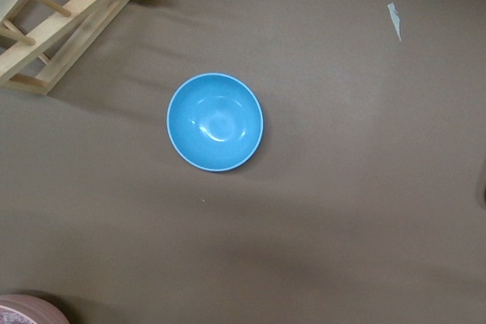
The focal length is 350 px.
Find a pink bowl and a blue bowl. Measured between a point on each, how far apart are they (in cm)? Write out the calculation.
Pink bowl: pixel (35, 309), depth ≈ 52.5 cm
Blue bowl: pixel (215, 120), depth ≈ 52.3 cm
Difference across the image ≈ 39.7 cm
Depth difference = 52.5 − 52.3 = 0.2 cm
Distance = √(difference across the image² + depth difference²) = √(39.7² + 0.2²) = 39.7 cm
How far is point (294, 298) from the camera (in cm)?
59.2
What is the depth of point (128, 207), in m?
0.561
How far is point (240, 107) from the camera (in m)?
0.514
